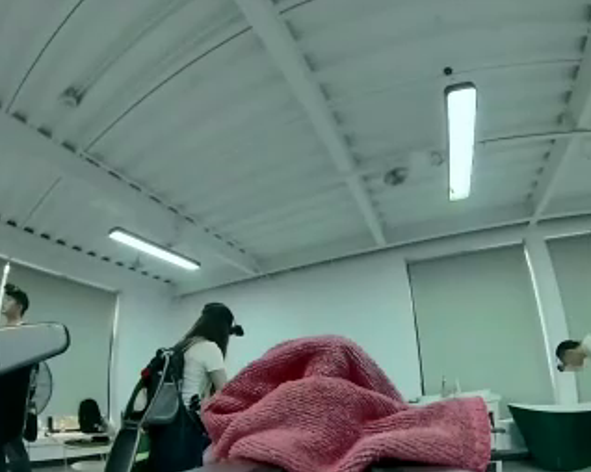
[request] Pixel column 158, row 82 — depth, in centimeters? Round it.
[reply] 173 centimeters
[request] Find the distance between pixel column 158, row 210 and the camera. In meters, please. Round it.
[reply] 2.81 meters
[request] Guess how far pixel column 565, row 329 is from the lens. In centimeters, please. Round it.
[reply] 214 centimeters
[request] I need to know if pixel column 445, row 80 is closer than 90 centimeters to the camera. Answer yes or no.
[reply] No
